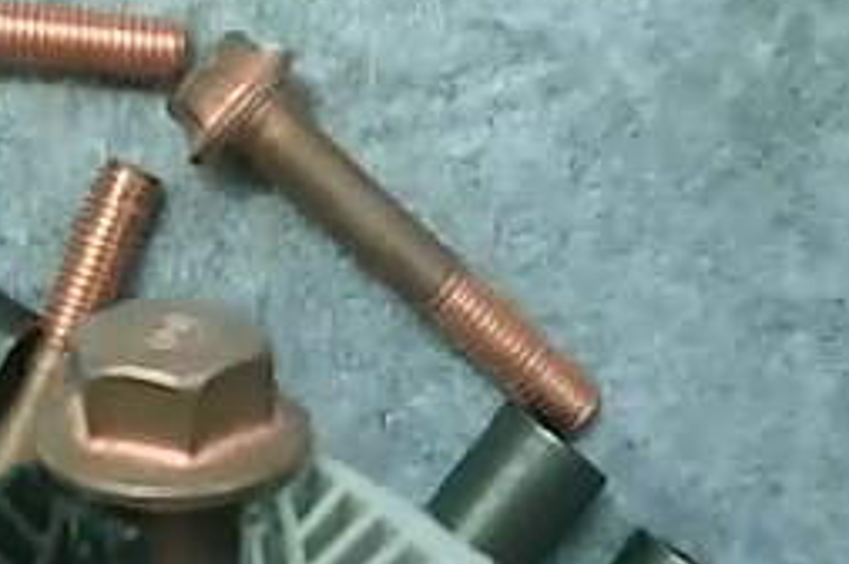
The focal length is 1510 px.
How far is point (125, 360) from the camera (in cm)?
12.2
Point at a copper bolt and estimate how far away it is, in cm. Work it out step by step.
Pixel: (236, 102)
Edges: (199, 64), (518, 405)
Apparent size = sqrt((518 - 199)^2 + (405 - 64)^2) = 467 px
Real size ≈ 6.7 cm
Depth = focal length * real size / apparent size = 1510 * 6.7 / 467 = 21.7 cm
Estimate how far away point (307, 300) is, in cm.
22.1
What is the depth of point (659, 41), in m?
0.22
